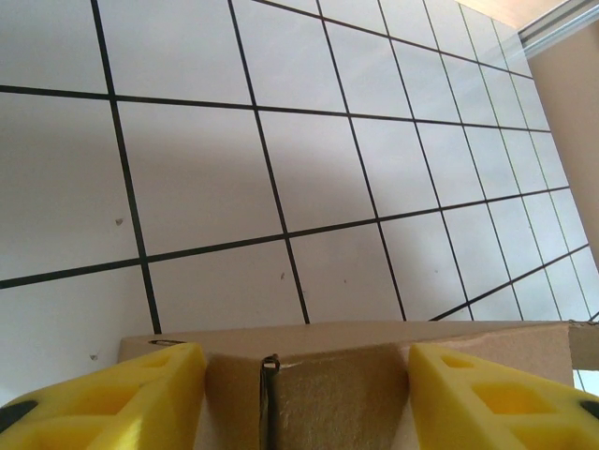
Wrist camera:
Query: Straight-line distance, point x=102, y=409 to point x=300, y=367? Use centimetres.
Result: 3.9
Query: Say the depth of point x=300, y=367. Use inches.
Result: 3.0
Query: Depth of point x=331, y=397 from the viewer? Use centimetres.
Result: 7.9
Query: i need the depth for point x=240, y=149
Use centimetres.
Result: 26.4
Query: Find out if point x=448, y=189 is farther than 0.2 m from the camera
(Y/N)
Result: Y.
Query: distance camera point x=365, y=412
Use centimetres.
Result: 8.3
